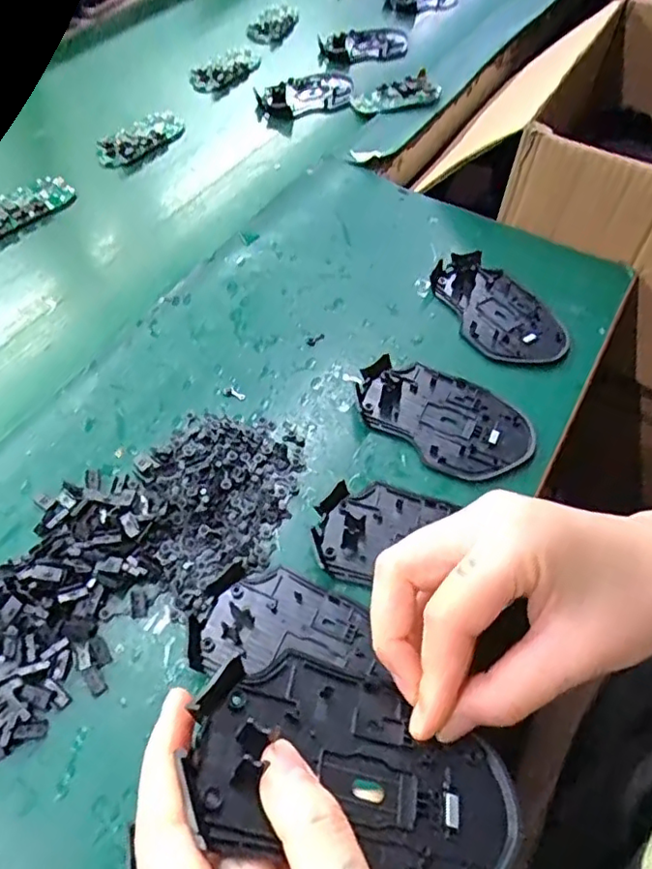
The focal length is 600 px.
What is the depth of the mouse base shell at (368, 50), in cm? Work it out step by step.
Endpoints: (320, 51), (408, 41)
Physical size ≈ 10.5 cm
Size in the image = √((408 - 320)² + (51 - 41)²) = 89 px
Depth = focal length × physical size / size in the image = 600 × 10.5 / 89 = 70.8 cm
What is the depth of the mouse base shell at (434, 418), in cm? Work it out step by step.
Endpoints: (354, 381), (531, 458)
Physical size ≈ 12.6 cm
Size in the image = √((531 - 354)² + (458 - 381)²) = 193 px
Depth = focal length × physical size / size in the image = 600 × 12.6 / 193 = 39.2 cm
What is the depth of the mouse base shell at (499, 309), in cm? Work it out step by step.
Endpoints: (436, 263), (557, 362)
Physical size ≈ 11.7 cm
Size in the image = √((557 - 436)² + (362 - 263)²) = 156 px
Depth = focal length × physical size / size in the image = 600 × 11.7 / 156 = 45.0 cm
